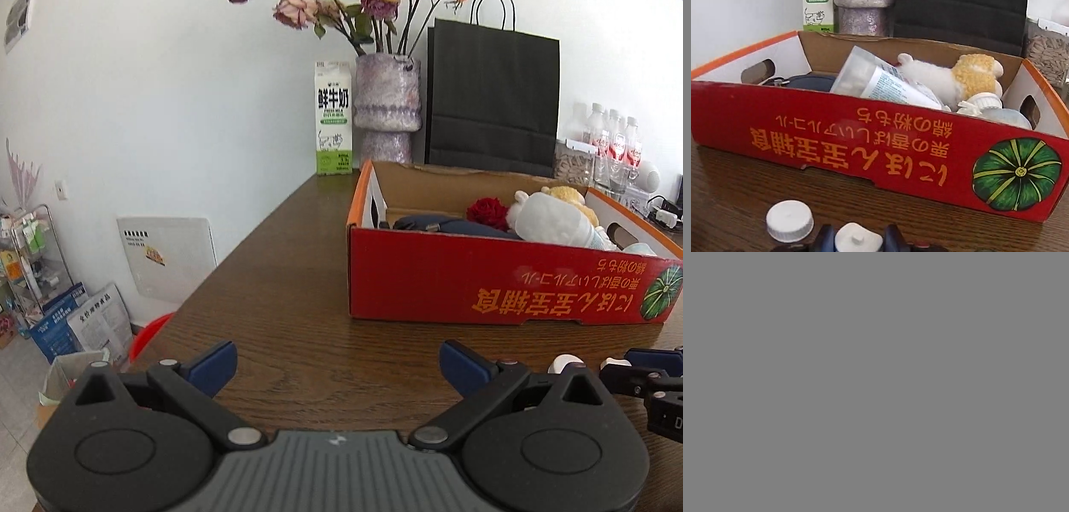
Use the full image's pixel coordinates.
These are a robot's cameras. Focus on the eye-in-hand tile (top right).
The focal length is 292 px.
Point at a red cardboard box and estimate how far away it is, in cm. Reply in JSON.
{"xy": [859, 152], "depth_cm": 20.1}
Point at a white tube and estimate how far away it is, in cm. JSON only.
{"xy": [890, 85], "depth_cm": 19.4}
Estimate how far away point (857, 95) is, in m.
0.20
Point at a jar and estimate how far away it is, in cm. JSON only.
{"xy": [1049, 54], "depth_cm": 44.6}
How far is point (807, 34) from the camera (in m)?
0.40
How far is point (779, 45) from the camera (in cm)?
36.7
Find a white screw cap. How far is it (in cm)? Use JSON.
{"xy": [789, 220], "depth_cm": 17.5}
